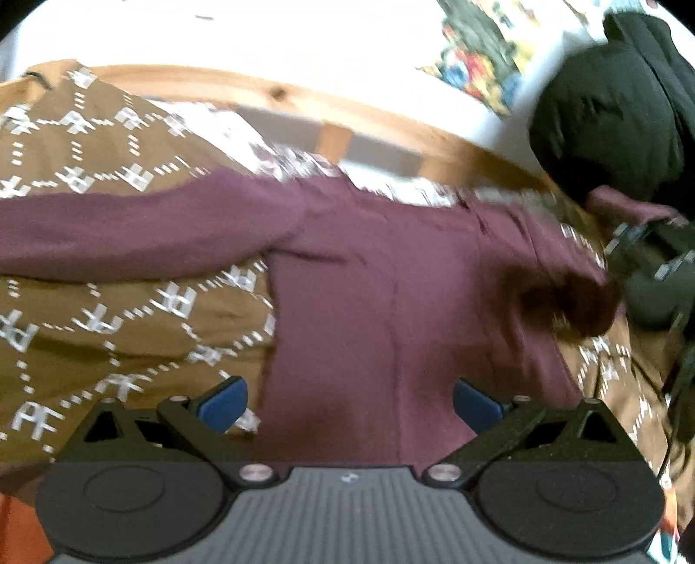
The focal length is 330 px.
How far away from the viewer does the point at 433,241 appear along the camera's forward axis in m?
0.401

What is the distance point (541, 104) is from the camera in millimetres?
339

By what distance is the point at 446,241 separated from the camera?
0.408 m

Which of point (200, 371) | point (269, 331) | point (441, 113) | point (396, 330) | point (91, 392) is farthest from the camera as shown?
point (441, 113)

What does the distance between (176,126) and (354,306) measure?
1.056 ft

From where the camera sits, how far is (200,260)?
268mm

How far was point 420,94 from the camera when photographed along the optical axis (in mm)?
504

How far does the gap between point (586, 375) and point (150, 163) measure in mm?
577

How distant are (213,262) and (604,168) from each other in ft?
1.584

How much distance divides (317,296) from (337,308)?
0.075 feet

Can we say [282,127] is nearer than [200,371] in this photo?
No

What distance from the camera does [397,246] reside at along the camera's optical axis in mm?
378

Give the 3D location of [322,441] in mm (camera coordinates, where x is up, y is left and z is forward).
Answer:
(-103, 21, 217)

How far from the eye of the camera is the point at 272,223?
32.7 cm

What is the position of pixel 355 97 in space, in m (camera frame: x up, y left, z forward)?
(0.321, -0.006, 0.439)

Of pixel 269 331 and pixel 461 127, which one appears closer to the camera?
pixel 269 331

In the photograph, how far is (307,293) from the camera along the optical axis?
304 mm

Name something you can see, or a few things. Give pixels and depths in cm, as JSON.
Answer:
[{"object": "brown patterned bedspread", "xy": [109, 313], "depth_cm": 20.5}, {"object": "wooden headboard", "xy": [269, 93], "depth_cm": 41.0}]
